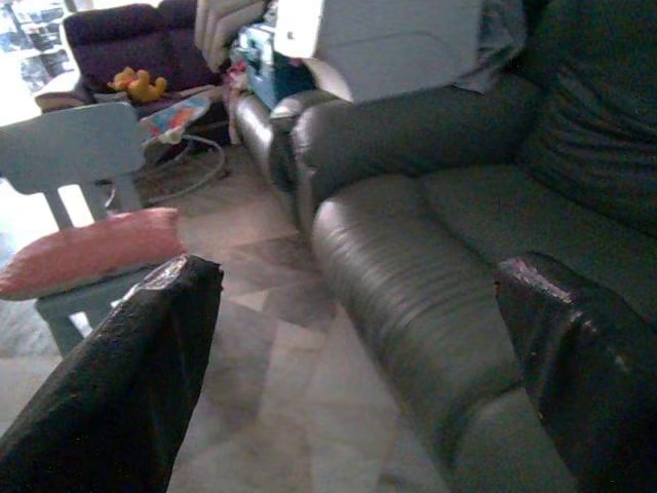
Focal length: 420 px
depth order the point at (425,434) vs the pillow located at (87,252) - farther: The pillow located at (87,252)
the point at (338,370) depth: 107.7 cm
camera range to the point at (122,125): 112.7 cm
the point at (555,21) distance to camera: 92.3 cm
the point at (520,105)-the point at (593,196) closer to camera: The point at (593,196)
